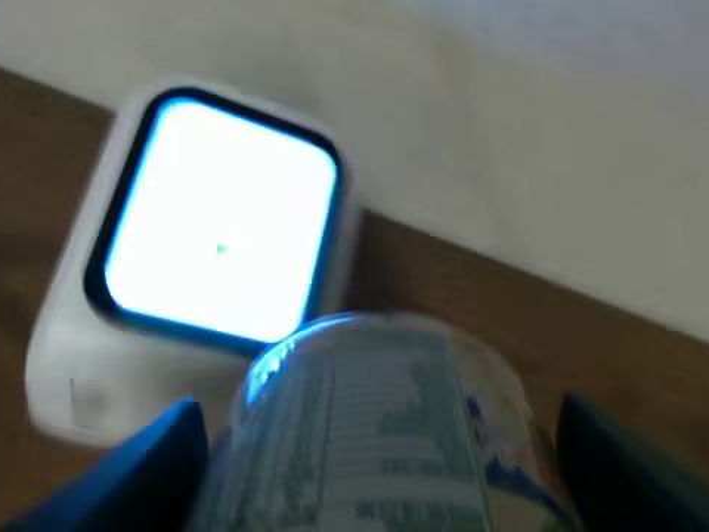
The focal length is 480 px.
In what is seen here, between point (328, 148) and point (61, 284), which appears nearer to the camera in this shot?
point (61, 284)

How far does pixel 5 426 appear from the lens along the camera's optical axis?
0.178 m

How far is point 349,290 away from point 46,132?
16.9 centimetres

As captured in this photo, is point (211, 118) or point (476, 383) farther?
point (211, 118)

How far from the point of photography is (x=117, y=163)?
14.5 cm

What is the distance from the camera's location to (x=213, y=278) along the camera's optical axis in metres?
0.154

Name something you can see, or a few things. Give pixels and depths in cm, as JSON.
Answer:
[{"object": "scanner", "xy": [213, 222], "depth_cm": 15.7}]

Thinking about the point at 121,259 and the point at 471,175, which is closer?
the point at 121,259

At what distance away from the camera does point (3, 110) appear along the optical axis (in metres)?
0.237

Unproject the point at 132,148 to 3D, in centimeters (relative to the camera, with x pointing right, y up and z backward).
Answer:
(-6.6, 3.5, -14.6)

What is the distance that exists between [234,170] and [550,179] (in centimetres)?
17.9

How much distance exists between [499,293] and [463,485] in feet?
0.826

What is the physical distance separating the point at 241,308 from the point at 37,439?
3.81 inches

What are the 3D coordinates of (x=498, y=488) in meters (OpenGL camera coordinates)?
(0.019, -0.030, -0.063)

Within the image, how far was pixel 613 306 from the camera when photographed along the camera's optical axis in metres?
0.335

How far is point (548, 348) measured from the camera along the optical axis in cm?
29.4

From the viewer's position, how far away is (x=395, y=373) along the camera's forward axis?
7.8cm

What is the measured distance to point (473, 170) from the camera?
0.843ft
